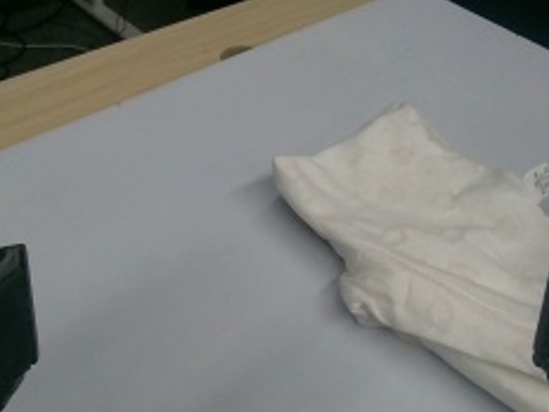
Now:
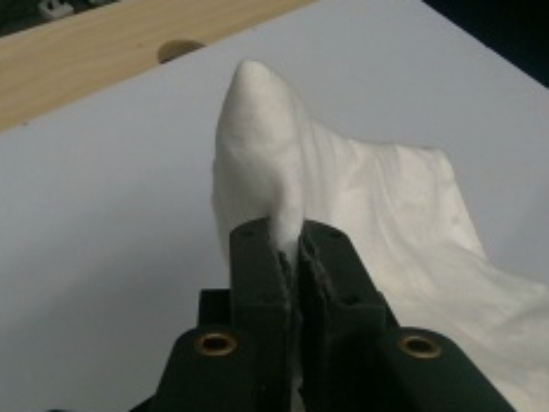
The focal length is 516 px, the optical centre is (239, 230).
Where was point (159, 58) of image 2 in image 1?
[221, 56]
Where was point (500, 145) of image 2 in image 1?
[534, 110]
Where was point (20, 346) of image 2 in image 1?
[124, 257]
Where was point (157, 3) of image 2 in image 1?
[215, 20]
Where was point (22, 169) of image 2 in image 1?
[117, 136]
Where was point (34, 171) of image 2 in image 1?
[126, 137]
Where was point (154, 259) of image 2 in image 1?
[228, 197]
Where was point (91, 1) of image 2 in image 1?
hidden
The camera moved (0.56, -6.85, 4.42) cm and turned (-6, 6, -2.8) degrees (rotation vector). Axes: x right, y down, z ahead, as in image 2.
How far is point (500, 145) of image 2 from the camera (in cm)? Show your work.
Match in image 1: (534, 110)
Lens distortion: small
Without the rotation = (534, 110) rotated by (6, -6, 2.8) degrees = (480, 73)
Parallax in y = 73 - 145 = -72 px
Pixels from centre = 73 - 230 = -157 px
Depth = (focal length * move down - pixels from centre * move ahead) / parallax = (516 * (-6.85) - (-157) * 4.42) / (-72) = (-3534.6 - (-693.94)) / (-72) = -2840.66 / (-72) = 39.5 cm
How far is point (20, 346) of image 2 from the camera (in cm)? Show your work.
Match in image 1: (124, 257)
Lens distortion: small
Without the rotation = (124, 257) rotated by (6, -6, 2.8) degrees = (66, 196)
Parallax in y = 196 - 346 = -150 px
Pixels from centre = 196 - 230 = -34 px
Depth = (focal length * move down - pixels from centre * move ahead) / parallax = (516 * (-6.85) - (-34) * 4.42) / (-150) = (-3534.6 - (-150.28)) / (-150) = -3384.32 / (-150) = 22.6 cm
